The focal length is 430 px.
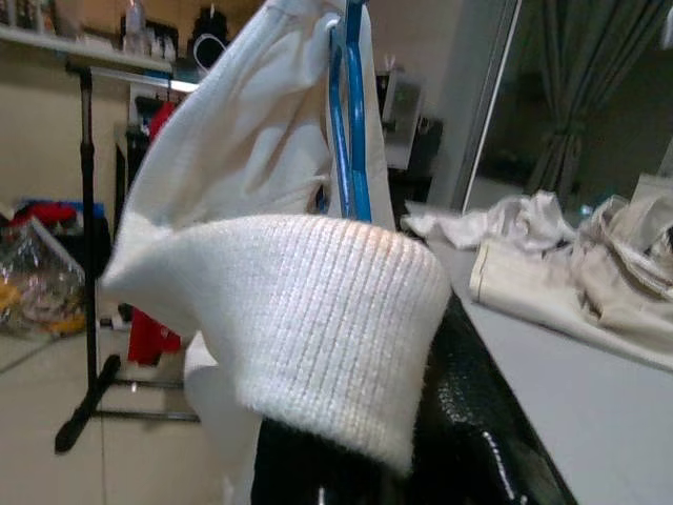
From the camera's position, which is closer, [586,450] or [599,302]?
[586,450]

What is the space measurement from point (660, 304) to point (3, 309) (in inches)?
64.82

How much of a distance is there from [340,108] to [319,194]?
3.7 cm

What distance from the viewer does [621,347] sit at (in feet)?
1.438

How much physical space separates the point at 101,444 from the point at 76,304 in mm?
547

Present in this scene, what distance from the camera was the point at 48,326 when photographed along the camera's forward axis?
1.338 meters

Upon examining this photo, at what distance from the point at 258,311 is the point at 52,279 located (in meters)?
1.642

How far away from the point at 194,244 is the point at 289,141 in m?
0.104

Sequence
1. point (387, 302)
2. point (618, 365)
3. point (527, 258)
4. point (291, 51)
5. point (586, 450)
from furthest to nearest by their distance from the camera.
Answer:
1. point (527, 258)
2. point (618, 365)
3. point (586, 450)
4. point (291, 51)
5. point (387, 302)

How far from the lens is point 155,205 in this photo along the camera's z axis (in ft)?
0.518

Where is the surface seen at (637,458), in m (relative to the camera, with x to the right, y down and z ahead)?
(0.205, 0.144, 0.289)

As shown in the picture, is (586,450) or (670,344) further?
(670,344)

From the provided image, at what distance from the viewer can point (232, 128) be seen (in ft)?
0.514

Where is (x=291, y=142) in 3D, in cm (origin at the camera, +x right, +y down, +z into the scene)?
(-1.8, -4.0, 16.4)

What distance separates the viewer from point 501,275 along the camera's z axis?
0.566 metres

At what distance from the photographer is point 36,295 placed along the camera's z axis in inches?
53.42

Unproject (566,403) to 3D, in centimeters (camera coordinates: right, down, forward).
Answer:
(18.2, 12.4, 33.7)

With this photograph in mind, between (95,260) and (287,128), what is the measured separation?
3.588 ft

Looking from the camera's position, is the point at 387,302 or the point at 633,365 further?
the point at 633,365

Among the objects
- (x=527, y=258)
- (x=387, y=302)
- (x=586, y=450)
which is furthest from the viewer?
(x=527, y=258)

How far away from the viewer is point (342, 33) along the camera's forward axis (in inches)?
5.39

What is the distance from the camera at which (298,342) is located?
0.179 feet

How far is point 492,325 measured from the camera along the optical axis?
45.4cm
